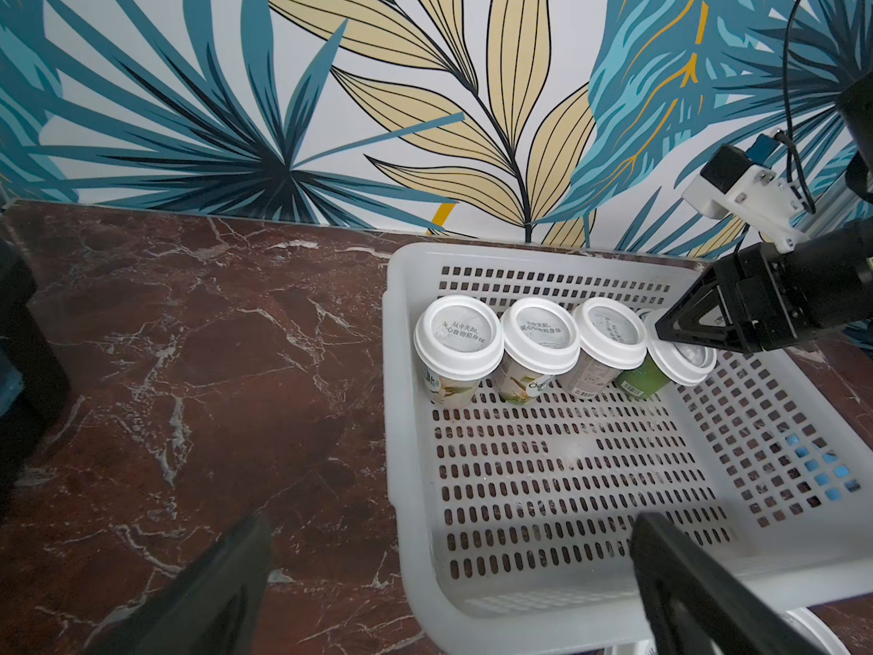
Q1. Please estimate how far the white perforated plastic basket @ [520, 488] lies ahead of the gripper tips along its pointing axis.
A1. 6.0 in

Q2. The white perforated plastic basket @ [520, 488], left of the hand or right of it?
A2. right

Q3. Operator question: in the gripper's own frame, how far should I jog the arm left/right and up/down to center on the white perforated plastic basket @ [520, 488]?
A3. right 2.3 in and down 6.7 in

